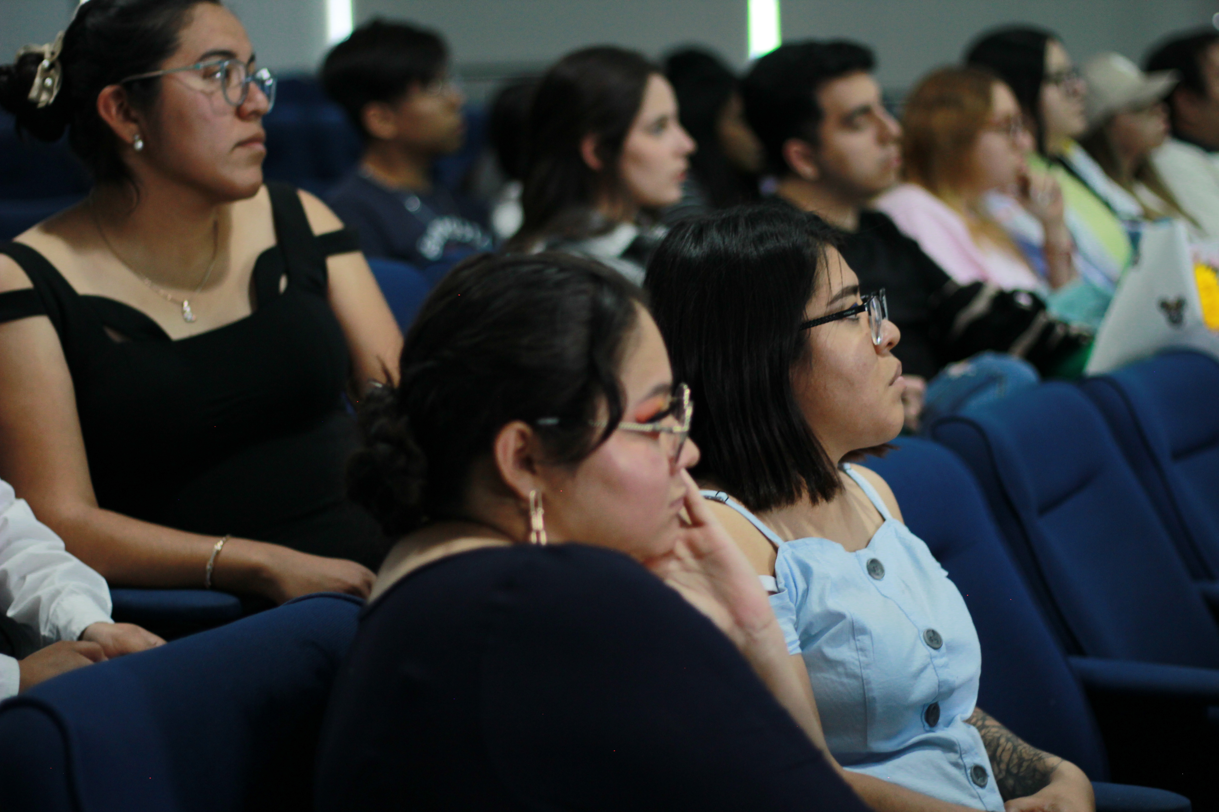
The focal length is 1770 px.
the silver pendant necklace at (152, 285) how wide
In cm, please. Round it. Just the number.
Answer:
12
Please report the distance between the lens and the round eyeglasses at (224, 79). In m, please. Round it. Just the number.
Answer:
1.59
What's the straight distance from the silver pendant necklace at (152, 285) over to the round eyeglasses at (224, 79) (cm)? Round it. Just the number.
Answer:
20
